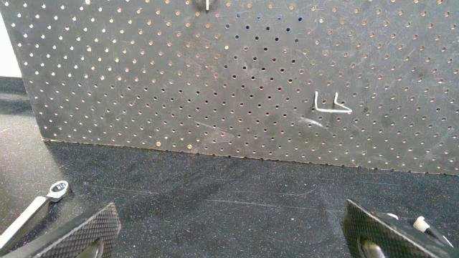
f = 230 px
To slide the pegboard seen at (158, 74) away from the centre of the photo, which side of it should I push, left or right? right
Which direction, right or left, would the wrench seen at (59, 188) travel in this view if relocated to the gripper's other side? right
